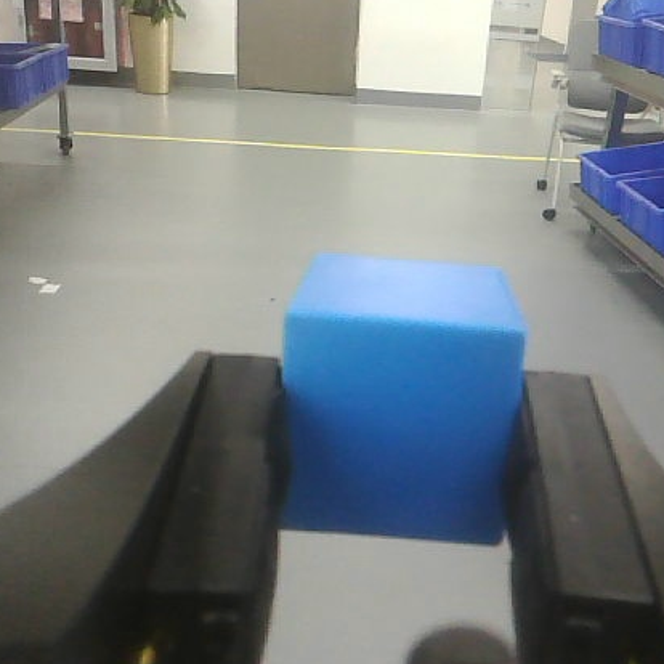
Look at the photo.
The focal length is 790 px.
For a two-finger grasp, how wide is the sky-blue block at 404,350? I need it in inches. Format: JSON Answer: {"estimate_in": 1.2}
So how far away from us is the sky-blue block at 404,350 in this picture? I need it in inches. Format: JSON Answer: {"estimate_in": 4.0}
